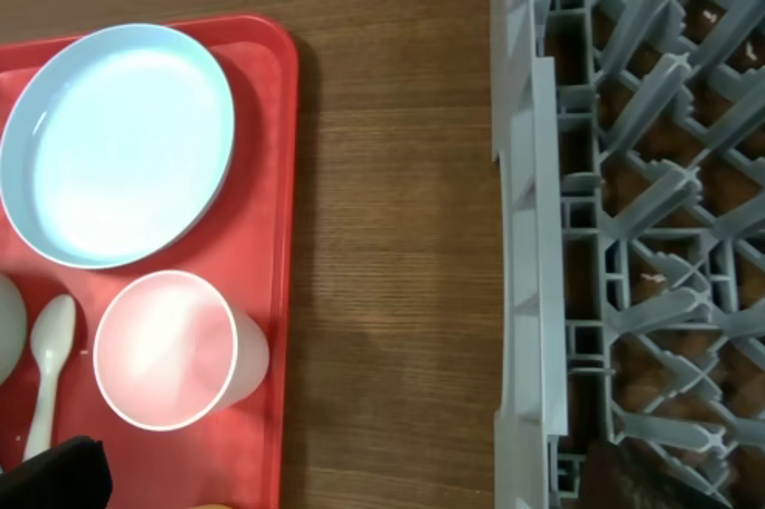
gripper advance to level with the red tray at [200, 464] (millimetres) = 164
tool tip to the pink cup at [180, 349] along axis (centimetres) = 19.0
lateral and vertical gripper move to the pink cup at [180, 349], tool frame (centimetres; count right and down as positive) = (-9.9, 9.7)
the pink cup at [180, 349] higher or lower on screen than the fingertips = higher
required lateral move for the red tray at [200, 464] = left
